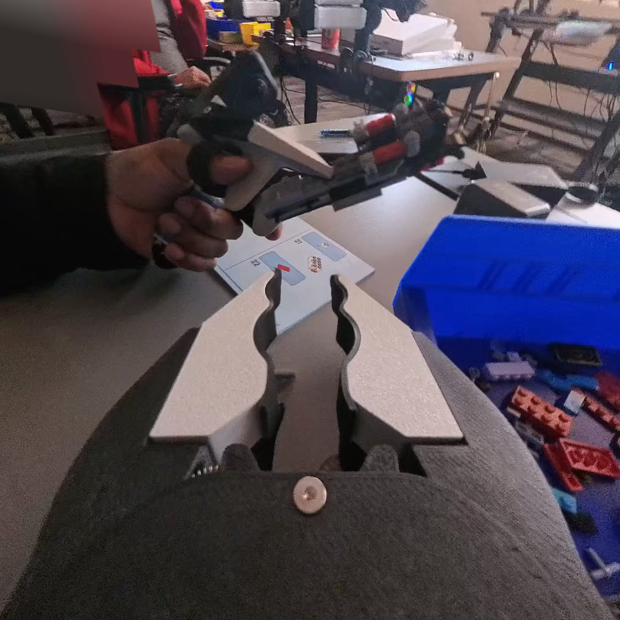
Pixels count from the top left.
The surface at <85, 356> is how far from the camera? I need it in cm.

Somewhere near 21.6 centimeters.

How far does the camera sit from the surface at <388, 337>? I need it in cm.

9.3 centimeters.

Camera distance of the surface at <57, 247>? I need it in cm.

It's about 23.2 centimeters away.

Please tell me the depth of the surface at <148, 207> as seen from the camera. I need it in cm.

Looks like 22.0 centimeters.

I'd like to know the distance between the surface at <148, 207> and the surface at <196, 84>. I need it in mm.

The distance is about 1199 millimeters.

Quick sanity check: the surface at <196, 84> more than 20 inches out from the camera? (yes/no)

yes

